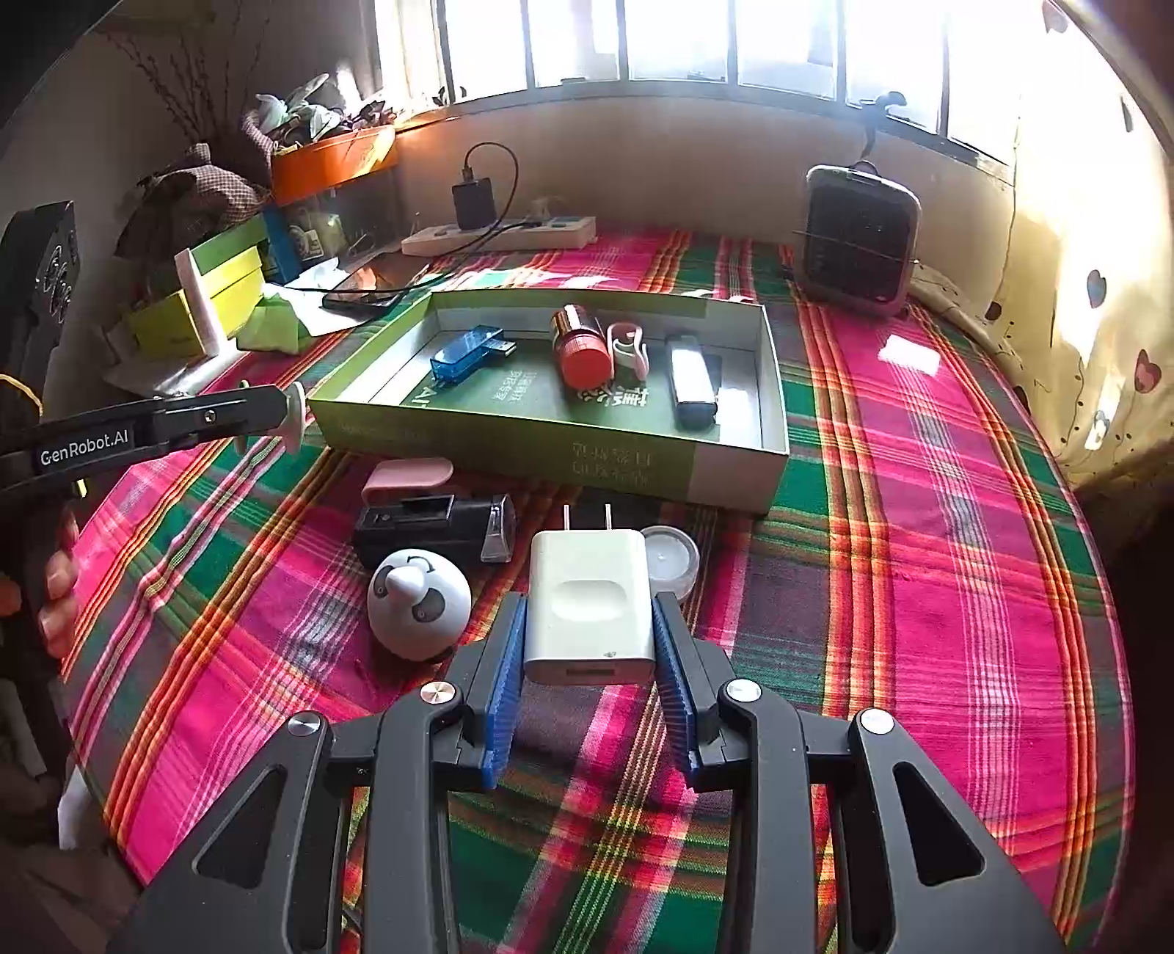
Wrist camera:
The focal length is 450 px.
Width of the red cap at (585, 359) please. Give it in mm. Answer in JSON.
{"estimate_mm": 29}
